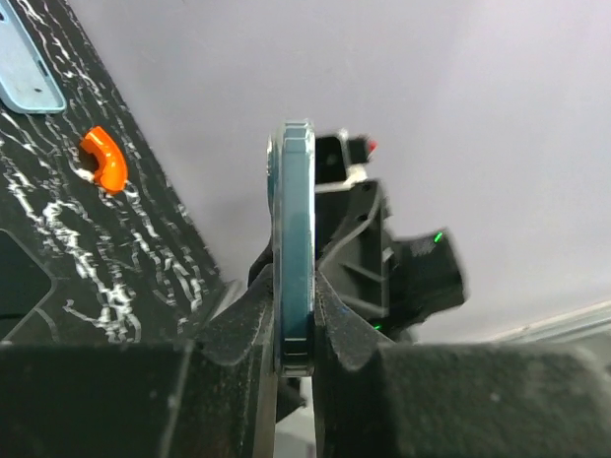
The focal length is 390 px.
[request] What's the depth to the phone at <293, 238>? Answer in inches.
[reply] 4.2 inches
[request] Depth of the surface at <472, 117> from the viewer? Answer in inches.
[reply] 22.8 inches
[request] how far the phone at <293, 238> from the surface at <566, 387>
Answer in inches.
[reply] 3.1 inches
